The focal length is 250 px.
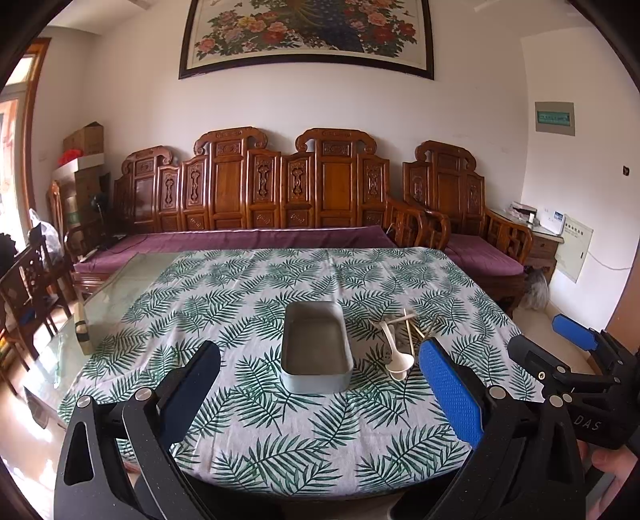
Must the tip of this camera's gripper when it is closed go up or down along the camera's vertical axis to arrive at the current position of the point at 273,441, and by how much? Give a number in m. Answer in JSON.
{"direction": "down", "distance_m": 0.220}

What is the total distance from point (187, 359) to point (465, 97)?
2.20 meters

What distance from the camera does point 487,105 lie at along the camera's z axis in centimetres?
126.6

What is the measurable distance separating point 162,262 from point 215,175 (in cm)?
86.8

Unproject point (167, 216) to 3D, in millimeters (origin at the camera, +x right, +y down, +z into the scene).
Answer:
(-1077, -395, 1477)

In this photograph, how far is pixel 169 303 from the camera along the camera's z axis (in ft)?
1.95

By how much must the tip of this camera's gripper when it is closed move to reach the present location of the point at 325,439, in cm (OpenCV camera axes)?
(1.0, 21.8, 18.1)

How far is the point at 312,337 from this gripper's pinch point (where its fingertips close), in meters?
0.40

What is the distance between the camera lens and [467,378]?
8.0 cm

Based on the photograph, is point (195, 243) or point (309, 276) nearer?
point (309, 276)

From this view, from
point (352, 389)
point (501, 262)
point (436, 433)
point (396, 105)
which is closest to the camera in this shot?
point (436, 433)

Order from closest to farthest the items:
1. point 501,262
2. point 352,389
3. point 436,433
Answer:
point 436,433 < point 352,389 < point 501,262

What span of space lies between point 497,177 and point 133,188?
2.88 meters

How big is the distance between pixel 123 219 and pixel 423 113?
2374 mm

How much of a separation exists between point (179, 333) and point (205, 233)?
1094 mm

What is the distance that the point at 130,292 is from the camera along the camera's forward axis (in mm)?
627

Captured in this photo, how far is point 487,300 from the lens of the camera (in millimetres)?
644

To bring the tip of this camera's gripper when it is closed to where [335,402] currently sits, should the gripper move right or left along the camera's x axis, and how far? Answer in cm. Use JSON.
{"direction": "right", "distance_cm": 2.7}

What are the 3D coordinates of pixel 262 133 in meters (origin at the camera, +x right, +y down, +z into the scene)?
(-0.368, -0.888, 1.370)

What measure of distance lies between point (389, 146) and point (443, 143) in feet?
1.40

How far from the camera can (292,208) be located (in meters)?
1.52

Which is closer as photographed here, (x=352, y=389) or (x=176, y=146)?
(x=352, y=389)

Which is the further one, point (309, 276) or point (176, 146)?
point (176, 146)

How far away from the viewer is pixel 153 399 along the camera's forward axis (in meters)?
0.07

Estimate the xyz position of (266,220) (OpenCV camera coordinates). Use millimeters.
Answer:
(-340, -334, 1531)

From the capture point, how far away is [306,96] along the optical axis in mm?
1305

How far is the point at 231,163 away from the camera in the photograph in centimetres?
142.3
